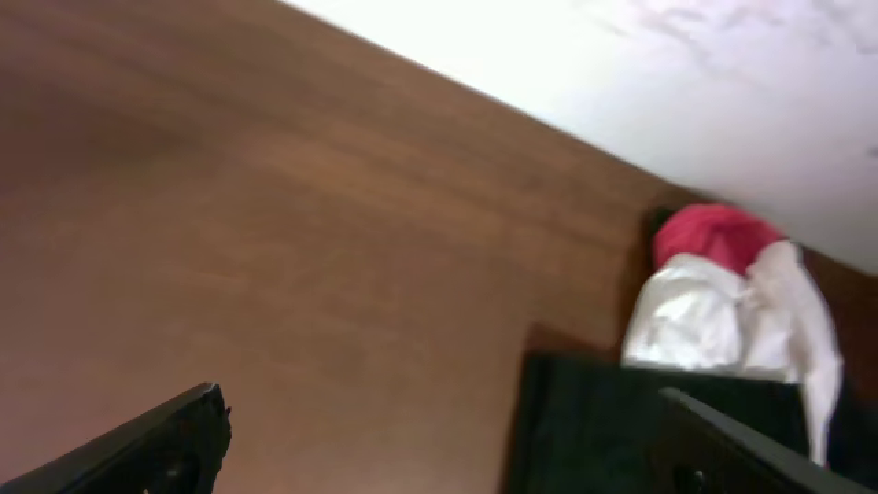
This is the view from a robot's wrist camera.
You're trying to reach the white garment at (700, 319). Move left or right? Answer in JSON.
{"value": "right"}
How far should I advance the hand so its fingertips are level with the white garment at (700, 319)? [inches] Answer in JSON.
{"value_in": 9.5}
